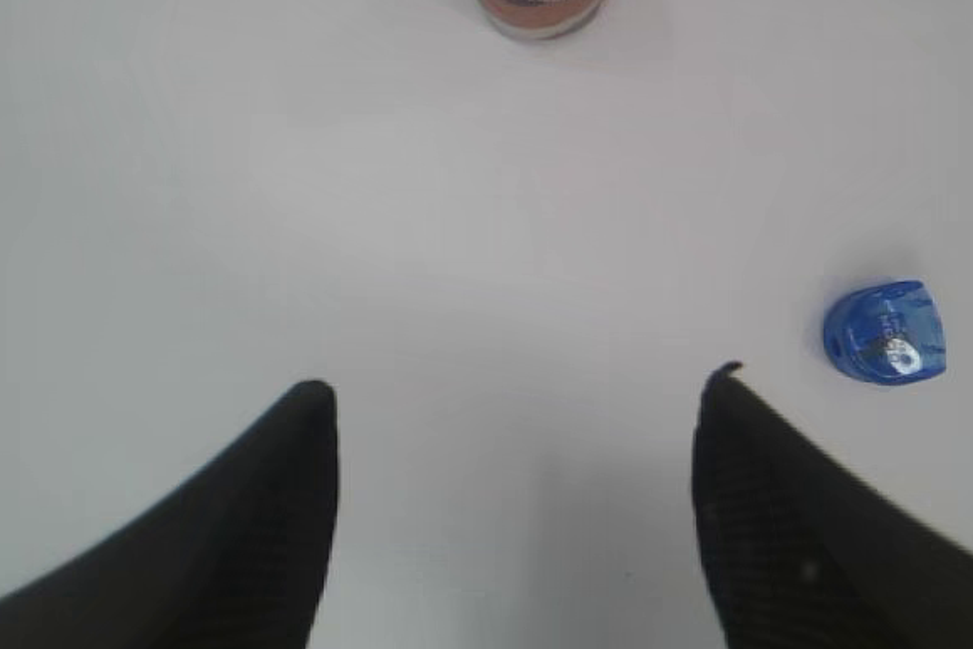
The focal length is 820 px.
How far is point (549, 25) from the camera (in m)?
0.313
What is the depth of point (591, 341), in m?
0.324
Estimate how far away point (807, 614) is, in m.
0.080
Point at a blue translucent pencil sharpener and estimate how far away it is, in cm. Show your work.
Pixel: (883, 336)
Endpoints: (872, 287), (894, 384)
Size in the image = √((894 - 872)² + (384 - 287)²) = 99 px
Actual size ≈ 3.6 cm
Distance from the camera = focal length × actual size / size in the image = 820 × 3.6 / 99 = 29.8 cm
